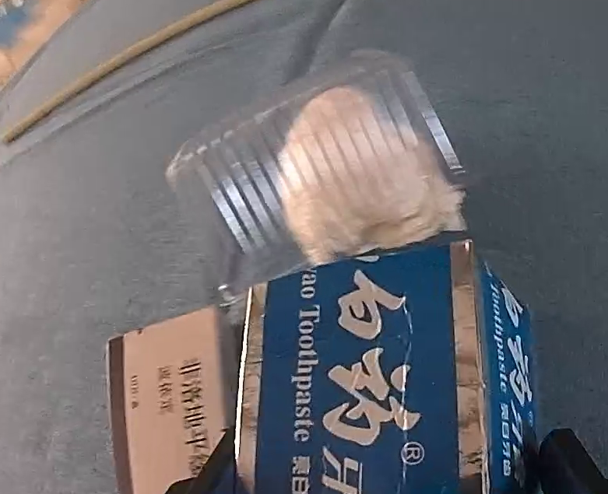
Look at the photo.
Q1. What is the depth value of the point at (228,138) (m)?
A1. About 0.151 meters from the camera.

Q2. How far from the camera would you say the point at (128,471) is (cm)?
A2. Roughly 13.3 centimeters from the viewpoint.

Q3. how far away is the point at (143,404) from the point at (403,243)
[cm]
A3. Just about 9.6 centimeters.

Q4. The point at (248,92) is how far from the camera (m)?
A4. 0.233 meters or so.

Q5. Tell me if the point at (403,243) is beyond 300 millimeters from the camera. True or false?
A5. false

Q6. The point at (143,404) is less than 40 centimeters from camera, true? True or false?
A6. true

